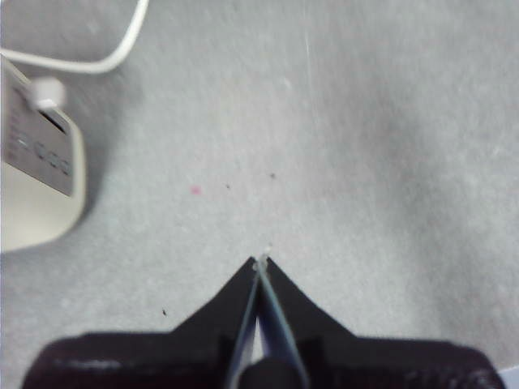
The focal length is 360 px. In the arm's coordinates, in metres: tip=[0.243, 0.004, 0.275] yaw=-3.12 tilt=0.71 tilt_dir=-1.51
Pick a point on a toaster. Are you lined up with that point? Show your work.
Toaster: pixel (36, 187)
Where the gripper would land if lowered straight down: (270, 301)
Offset right in the image ≈ -0.192 m
Offset up in the image ≈ 0.082 m
Image right, in the arm's axes = (cos(yaw), sin(yaw)) = (cos(-3.12), sin(-3.12)) = (-1.000, -0.022)
Image up, in the arm's axes = (-sin(yaw), cos(yaw)) = (0.022, -1.000)
Move = offset right · image right + offset up · image up = -0.192 · (-1.000, -0.022) + 0.082 · (0.022, -1.000) = (0.194, -0.078) m
New position = tip + move = (0.243, 0.004) + (0.194, -0.078) = (0.437, -0.074) m
Length of the move = √(0.194² + (-0.078)²) = 0.209 m
Lined up (within 0.02 m)? 0.209 ≥ 0.02, so no
